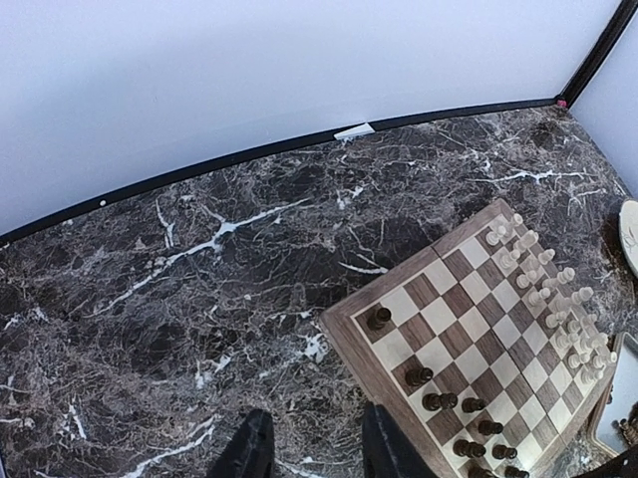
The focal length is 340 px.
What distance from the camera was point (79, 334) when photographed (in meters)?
0.305

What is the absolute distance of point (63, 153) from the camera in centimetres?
31.5

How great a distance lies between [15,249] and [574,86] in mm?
1102

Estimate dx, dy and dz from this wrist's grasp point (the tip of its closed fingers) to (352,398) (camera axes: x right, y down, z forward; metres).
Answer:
(0.038, 0.099, 0.212)

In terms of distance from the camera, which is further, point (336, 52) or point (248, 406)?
point (336, 52)

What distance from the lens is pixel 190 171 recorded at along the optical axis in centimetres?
41.7

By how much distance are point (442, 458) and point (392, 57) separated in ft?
1.516

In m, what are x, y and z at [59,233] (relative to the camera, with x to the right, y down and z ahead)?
(-0.320, -0.008, 0.355)

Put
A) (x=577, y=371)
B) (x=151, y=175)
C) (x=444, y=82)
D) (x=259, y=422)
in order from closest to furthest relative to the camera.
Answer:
(x=259, y=422)
(x=577, y=371)
(x=151, y=175)
(x=444, y=82)

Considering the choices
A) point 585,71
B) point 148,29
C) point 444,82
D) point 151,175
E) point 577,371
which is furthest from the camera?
point 585,71

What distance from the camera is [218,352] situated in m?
0.315

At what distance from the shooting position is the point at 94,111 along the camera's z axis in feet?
0.964

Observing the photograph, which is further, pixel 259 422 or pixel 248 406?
pixel 248 406

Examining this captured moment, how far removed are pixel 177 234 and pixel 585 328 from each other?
1.675ft

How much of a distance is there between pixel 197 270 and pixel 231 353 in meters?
0.096

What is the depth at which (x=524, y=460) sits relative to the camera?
25.2 cm

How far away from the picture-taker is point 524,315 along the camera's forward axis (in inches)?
12.88

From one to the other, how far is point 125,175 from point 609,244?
2.431 ft

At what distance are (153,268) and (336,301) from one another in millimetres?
202

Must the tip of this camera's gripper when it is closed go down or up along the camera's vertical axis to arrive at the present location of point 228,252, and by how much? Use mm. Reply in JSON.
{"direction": "up", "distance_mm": 41}

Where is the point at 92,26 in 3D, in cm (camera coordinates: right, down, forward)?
(-19.3, -18.9, 21.8)

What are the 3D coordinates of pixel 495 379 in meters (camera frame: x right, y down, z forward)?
(0.188, 0.142, 0.293)

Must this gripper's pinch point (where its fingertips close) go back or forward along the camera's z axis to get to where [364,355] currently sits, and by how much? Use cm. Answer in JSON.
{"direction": "forward", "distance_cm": 20.9}

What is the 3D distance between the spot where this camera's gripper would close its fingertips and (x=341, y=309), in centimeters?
22.9

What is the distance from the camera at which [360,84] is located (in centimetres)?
42.0

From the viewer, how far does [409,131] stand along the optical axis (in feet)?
1.552
